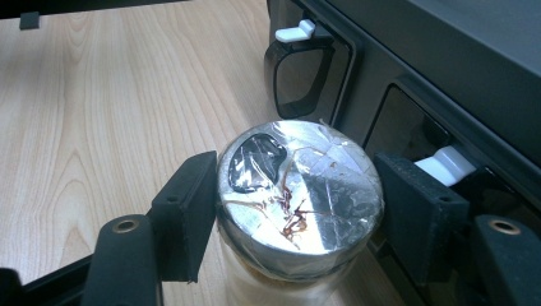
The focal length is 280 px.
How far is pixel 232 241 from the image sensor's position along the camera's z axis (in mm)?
83

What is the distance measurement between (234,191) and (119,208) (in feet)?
0.56

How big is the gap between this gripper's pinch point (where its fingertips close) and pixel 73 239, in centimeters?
18.2

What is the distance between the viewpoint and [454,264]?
0.07 meters

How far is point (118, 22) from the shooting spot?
43.7 centimetres

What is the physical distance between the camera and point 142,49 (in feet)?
1.26

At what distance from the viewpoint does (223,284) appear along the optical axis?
192mm

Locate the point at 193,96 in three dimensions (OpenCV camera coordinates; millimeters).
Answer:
(-87, -65, 316)

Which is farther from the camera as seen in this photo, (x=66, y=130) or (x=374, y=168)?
(x=66, y=130)

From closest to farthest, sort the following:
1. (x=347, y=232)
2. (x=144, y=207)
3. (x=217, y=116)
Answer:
(x=347, y=232) < (x=144, y=207) < (x=217, y=116)

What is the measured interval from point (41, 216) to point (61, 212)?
0.045ft

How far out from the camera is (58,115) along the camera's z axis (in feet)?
0.94

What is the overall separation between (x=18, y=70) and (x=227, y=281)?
363 millimetres

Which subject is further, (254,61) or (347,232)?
(254,61)

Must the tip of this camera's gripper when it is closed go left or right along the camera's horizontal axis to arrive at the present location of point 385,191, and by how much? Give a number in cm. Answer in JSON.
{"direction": "right", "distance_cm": 2.9}

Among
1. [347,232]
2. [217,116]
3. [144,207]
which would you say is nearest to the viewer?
[347,232]

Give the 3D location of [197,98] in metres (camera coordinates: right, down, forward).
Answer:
(-0.082, -0.062, 0.314)

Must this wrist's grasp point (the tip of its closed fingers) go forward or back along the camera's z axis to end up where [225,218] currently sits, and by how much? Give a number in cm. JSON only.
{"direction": "back", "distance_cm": 3.0}

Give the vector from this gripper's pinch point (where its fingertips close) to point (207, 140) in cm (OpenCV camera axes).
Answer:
(-7.0, -1.9, 15.8)

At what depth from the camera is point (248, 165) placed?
0.09m

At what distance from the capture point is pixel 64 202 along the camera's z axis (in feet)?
0.71

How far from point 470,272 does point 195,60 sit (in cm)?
37.1

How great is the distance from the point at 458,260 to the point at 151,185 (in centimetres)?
22.0

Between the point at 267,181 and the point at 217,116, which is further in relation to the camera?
the point at 217,116

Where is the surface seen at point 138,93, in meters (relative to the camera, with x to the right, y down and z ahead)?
(-0.150, -0.068, 0.316)

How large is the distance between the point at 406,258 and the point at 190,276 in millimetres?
62

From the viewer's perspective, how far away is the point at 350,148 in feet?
0.32
